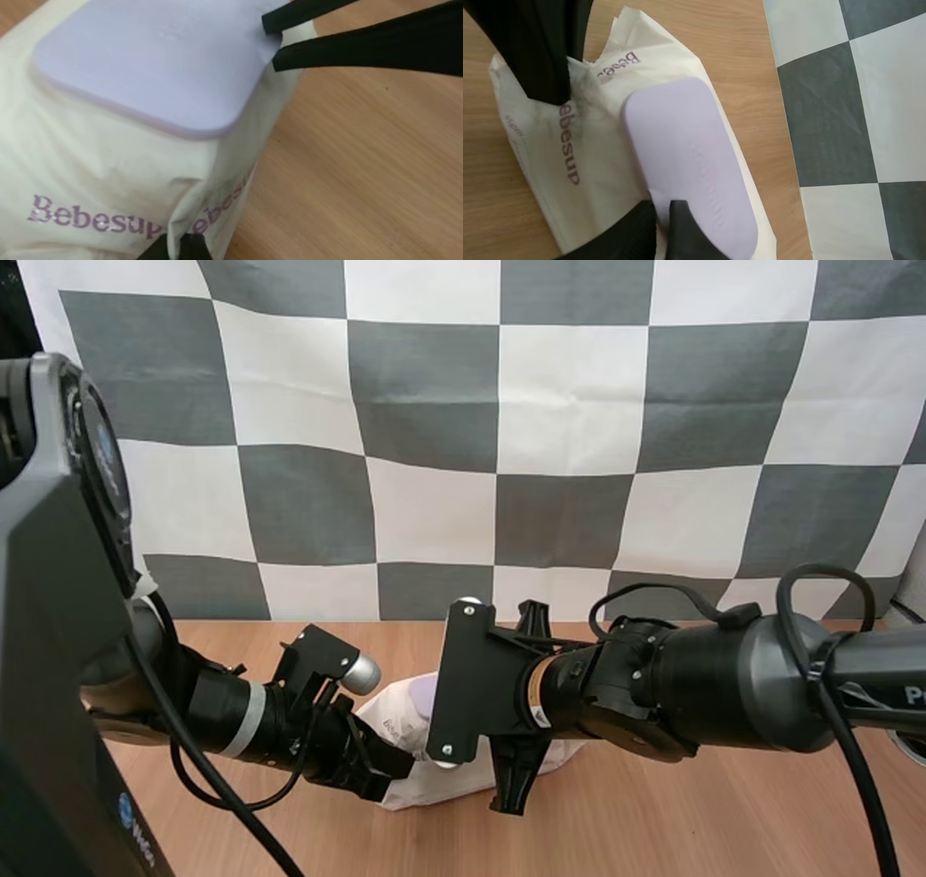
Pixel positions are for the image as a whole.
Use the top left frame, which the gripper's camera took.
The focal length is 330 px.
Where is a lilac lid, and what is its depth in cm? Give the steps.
Location: (153, 40)
Edges: (85, 4), (260, 74)
Size in the image = sqrt((260 - 85)^2 + (74 - 4)^2) = 188 px
Real size: about 7.3 cm
Distance = focal length * real size / size in the image = 330 * 7.3 / 188 = 12.8 cm
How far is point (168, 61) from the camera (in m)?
0.117
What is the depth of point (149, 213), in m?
0.113
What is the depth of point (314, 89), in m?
0.269
